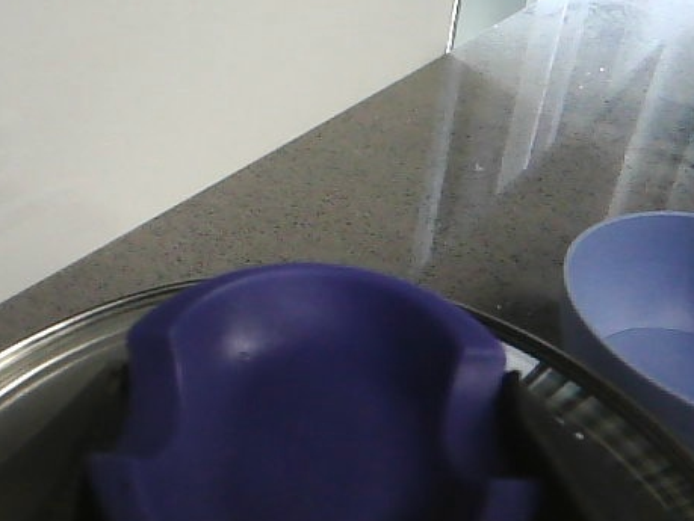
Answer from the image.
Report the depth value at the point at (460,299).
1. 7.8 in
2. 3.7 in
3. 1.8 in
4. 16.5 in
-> 4
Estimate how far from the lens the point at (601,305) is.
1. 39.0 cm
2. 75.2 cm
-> 1
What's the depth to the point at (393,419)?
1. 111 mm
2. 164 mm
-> 1
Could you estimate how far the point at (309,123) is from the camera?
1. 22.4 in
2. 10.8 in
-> 1
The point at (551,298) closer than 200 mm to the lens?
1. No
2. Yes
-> 1
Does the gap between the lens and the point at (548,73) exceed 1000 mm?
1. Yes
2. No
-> 2
